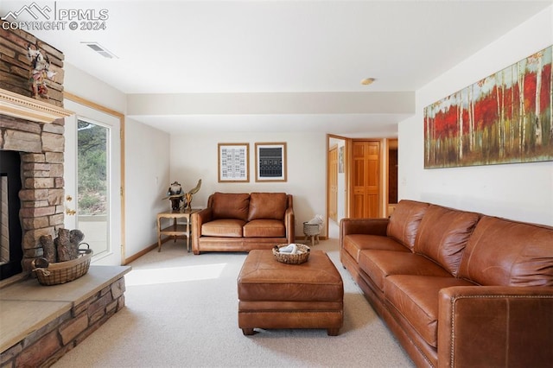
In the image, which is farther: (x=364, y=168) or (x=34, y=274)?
(x=364, y=168)

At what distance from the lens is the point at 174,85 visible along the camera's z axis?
10.2 ft

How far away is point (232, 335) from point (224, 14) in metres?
2.35

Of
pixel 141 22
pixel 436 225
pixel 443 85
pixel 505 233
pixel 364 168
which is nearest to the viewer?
pixel 505 233

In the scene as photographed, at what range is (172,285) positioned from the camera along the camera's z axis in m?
2.73

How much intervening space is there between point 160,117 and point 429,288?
363cm

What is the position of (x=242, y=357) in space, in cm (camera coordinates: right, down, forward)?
(-23, 115, 164)

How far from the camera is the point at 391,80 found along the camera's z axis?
2.98m

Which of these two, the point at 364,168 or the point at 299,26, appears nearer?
the point at 299,26

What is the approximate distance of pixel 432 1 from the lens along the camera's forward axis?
5.32 feet

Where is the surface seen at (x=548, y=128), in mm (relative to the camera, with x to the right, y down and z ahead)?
(1838, -377, 1660)

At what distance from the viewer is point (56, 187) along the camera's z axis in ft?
7.13

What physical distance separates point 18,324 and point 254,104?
9.66 feet

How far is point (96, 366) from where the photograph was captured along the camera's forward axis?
1.57 metres

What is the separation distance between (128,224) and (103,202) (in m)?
0.53

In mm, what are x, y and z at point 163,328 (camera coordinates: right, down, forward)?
(-895, 1148, 1947)

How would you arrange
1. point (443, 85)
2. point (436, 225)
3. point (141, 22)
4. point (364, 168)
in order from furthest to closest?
point (364, 168) → point (443, 85) → point (436, 225) → point (141, 22)

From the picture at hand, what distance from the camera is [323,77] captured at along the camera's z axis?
9.35ft

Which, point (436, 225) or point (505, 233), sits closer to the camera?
point (505, 233)

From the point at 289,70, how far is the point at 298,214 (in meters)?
2.75

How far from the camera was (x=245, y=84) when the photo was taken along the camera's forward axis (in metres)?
3.05

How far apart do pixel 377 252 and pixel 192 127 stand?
3.40 meters

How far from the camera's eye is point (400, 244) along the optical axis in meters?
2.67
